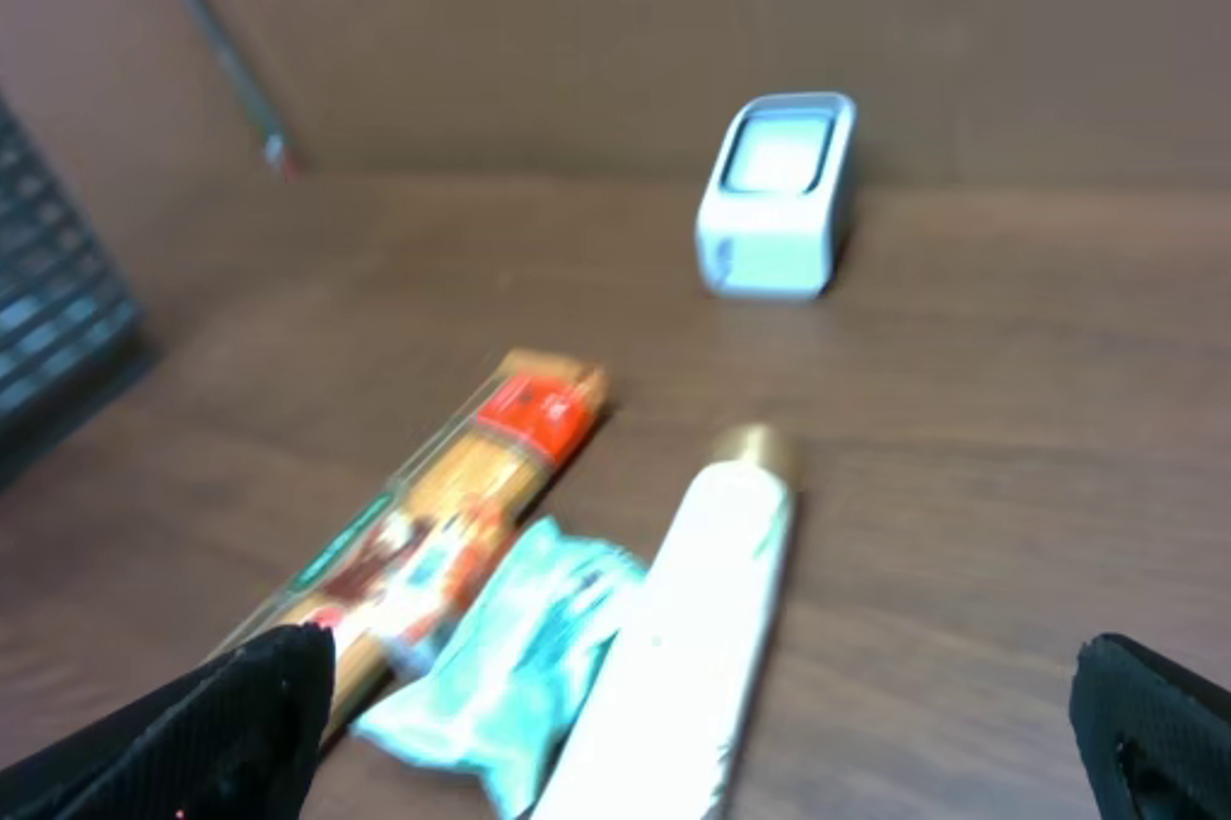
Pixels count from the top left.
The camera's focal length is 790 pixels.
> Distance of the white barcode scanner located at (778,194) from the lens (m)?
It's roughly 0.516 m from the lens.
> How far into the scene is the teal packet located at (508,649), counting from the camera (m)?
Close to 0.335 m.
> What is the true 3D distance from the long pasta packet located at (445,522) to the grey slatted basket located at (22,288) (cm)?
It's about 43.8 cm.
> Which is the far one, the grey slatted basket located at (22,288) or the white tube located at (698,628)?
The grey slatted basket, I'd say.
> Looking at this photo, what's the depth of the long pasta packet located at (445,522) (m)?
0.370 m.
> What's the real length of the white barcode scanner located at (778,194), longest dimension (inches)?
Probably 5.9 in.
